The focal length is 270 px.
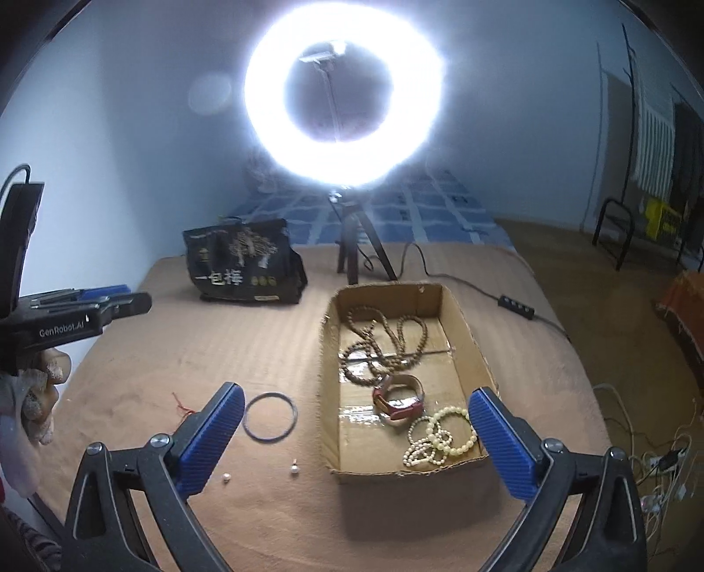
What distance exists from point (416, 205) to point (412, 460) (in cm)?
82.5

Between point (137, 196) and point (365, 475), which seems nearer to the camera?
point (365, 475)

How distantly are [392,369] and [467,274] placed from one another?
0.295m

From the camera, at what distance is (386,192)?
3.330ft

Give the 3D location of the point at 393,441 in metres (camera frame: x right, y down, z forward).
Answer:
(0.043, 0.148, 0.267)

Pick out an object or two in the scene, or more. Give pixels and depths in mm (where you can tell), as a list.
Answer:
- dark ring bangle (269,416)
- red-strapped watch (398,398): 314 mm
- wooden bead necklace (399,362)
- red string (181,407)
- black tripod (352,251): 426 mm
- black printed bag (242,268): 463 mm

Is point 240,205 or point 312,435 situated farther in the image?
point 240,205

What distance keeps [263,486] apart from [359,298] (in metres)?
0.289

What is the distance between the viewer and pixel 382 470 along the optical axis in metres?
0.244

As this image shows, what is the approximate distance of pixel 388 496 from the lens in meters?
0.225

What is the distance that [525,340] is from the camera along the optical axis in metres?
0.365

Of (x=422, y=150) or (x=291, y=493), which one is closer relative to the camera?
(x=291, y=493)

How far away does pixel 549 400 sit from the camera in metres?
0.280

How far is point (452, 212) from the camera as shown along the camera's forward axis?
83.1 cm

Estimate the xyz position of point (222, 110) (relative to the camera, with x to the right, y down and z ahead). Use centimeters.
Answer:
(-55.5, -82.7, 81.9)

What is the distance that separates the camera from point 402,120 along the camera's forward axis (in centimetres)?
27.9

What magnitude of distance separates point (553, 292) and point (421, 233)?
0.798 meters

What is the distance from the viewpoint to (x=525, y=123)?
3.734 feet
